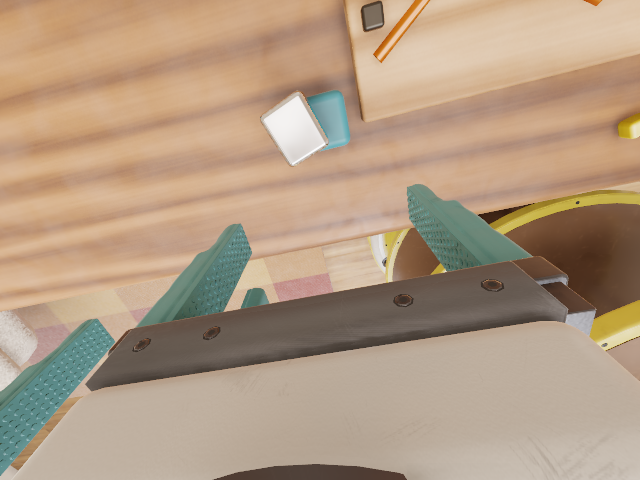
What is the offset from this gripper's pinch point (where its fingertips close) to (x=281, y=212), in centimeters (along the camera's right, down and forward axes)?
(-5.0, -2.1, 14.9)

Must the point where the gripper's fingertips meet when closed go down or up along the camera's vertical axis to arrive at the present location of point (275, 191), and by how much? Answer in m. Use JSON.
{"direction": "up", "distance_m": 0.044}

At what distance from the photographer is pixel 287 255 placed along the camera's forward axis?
1.250 meters

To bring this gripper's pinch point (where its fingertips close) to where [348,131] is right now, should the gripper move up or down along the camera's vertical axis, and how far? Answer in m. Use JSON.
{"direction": "up", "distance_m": 0.091}

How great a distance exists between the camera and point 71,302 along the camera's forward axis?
1384 millimetres

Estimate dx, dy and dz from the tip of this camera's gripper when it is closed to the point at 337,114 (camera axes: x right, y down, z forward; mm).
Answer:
(13, -103, 68)

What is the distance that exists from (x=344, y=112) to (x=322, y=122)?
0.022 m

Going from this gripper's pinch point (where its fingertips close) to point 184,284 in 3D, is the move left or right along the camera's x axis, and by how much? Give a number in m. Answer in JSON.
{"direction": "left", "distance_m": 0.064}

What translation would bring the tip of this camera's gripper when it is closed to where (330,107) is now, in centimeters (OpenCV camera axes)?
(0.6, -10.8, 6.5)

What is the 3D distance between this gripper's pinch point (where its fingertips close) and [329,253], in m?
1.075

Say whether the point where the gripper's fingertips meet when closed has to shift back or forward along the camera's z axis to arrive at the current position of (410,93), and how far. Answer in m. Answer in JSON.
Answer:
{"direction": "forward", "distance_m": 0.071}

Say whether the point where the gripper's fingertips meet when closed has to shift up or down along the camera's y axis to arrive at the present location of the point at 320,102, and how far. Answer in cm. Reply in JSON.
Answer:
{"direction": "up", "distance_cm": 11.2}

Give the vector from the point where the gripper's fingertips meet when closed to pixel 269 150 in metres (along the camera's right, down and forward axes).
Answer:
(-0.058, -0.085, 0.116)

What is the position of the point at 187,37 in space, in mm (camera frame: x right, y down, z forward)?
(-123, -188, 256)

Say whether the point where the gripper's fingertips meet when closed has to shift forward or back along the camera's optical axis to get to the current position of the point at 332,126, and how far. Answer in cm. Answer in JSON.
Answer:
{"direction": "forward", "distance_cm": 7.3}

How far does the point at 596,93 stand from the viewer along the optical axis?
0.898 ft

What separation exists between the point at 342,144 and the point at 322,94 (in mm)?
47

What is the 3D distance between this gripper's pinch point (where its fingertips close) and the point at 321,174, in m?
0.142

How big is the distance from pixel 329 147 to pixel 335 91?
0.048 metres

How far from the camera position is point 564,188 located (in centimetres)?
31.8
